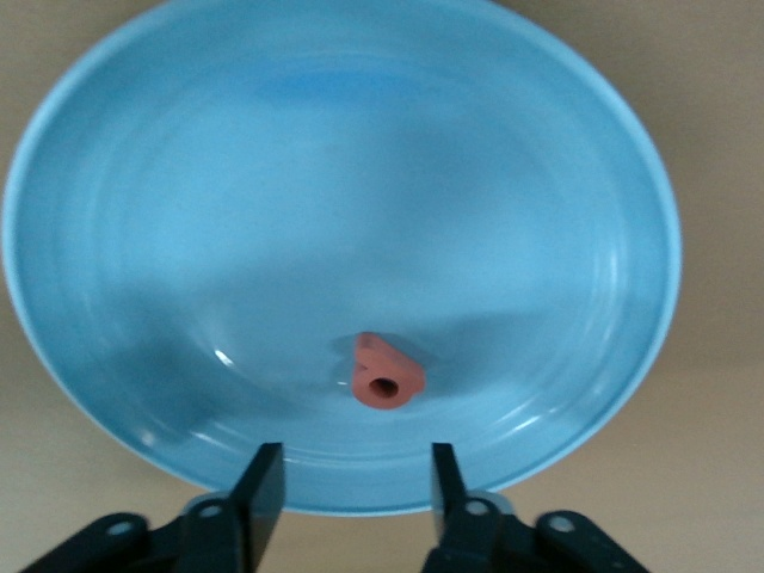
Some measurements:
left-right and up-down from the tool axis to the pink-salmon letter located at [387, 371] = Right: 1.1 centimeters and up: 3.2 centimeters.
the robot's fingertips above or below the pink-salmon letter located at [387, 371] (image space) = Below.
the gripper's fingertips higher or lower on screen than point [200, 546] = Higher.
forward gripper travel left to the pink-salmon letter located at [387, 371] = 0.9 centimeters.
